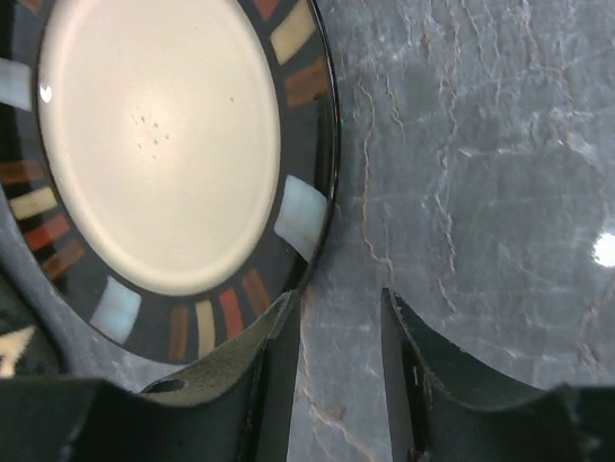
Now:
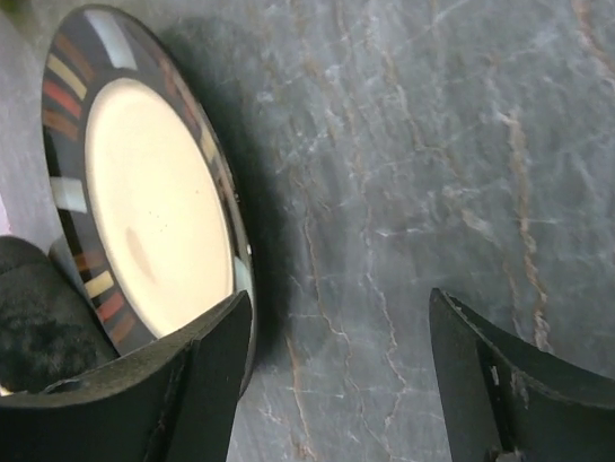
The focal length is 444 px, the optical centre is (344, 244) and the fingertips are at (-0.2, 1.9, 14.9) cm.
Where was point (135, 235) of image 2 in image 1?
[110, 145]
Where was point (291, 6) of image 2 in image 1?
out of view
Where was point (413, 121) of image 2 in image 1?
[533, 38]
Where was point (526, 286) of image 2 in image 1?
out of view
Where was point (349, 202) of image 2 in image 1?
[430, 118]
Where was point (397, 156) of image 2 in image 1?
[505, 73]
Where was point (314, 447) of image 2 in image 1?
[313, 387]
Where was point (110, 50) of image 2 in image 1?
out of view
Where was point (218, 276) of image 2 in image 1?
[248, 202]
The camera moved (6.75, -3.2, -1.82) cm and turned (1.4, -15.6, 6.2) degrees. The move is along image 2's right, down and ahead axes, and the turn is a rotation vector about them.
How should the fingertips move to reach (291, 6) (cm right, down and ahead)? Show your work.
In image 1: out of view, so can't triangulate
Depth ≈ 16.0 cm
Right of the camera = (x − centre x) × depth ÷ focal length = (291 − 344) × 16.0 ÷ 444 = -1.9 cm
Down from the camera = (y − centre y) × depth ÷ focal length = (6 − 244) × 16.0 ÷ 444 = -8.6 cm
From the fingertips = (right, down, depth) − fingertips = (-1.9, -8.6, 16.0) − (-0.2, 1.9, 14.9) = (-1.7, -10.5, 1.1) cm
Between the fingers? no
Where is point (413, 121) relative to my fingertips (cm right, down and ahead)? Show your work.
In image 1: (533, 38)
Lens distortion: small
Without the rotation = (533, 38) rotated by (-1.4, 15.6, -6.2) degrees = (666, -11)
Shift in x = 666 − 413 = 253 px
Pixels from centre = 666 − 344 = 322 px
Depth = (focal length × move right − pixels from centre × move ahead) ÷ shift = (444 × 6.75 − 322 × (-1.82)) ÷ 253 = (2997 − (-586.04)) ÷ 253 = 3583.04 ÷ 253 = 14.2 cm
Right of the camera = (x − centre x) × depth ÷ focal length = (413 − 344) × 14.2 ÷ 444 = 2.2 cm
Down from the camera = (y − centre y) × depth ÷ focal length = (121 − 244) × 14.2 ÷ 444 = -3.9 cm
From the fingertips = (right, down, depth) − fingertips = (2.2, -3.9, 14.2) − (-0.2, 1.9, 14.9) = (2.4, -5.8, -0.7) cm
Between the fingers? no
